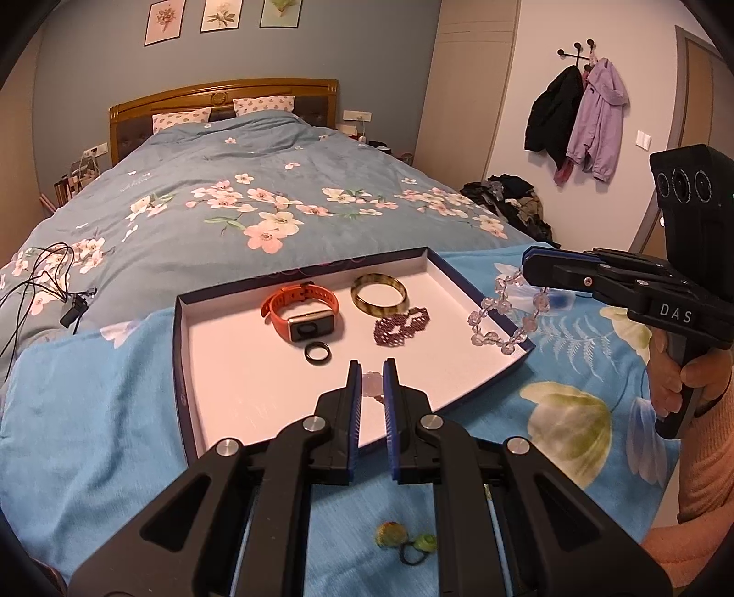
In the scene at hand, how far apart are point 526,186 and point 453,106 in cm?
101.5

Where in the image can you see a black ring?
(318,352)

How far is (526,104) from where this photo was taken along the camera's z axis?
1.325 metres

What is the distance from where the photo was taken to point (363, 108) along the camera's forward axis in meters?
2.022

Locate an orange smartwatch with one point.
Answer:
(303, 312)

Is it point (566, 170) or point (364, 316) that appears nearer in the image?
point (364, 316)

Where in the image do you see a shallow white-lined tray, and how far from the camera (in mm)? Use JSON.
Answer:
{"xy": [180, 349], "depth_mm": 192}

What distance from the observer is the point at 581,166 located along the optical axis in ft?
3.748

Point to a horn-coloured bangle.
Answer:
(380,294)

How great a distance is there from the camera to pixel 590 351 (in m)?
0.283

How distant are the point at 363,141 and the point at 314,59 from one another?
2.741ft

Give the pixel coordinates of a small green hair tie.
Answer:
(404,537)

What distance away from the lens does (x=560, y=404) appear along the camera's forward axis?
220 mm

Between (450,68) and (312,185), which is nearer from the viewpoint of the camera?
(312,185)

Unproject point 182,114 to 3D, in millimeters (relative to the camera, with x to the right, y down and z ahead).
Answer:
(-1255, -1211, 1276)

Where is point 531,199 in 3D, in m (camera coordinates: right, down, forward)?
(0.988, -0.588, 1.458)

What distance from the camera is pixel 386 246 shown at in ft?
1.775

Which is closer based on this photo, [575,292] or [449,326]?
[449,326]

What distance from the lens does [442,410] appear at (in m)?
0.190

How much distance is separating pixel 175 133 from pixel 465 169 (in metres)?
2.120

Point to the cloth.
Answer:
(92, 413)

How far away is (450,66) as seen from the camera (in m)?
1.730

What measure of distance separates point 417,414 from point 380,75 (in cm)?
260.0
